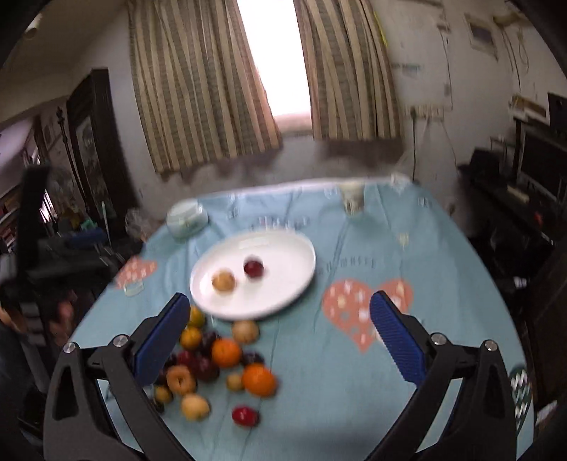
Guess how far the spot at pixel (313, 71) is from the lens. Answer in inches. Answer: Maybe 32.2 inches.
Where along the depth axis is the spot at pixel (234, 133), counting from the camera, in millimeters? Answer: Maybe 1022 millimeters.
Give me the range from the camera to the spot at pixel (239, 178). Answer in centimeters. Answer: I'd estimate 131.4 centimeters.
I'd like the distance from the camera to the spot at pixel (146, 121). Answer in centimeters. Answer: Around 109.7 centimeters.
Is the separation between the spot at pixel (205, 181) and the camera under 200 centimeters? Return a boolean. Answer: true
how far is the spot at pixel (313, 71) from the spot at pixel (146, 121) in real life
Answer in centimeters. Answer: It comes to 107.6 centimeters.
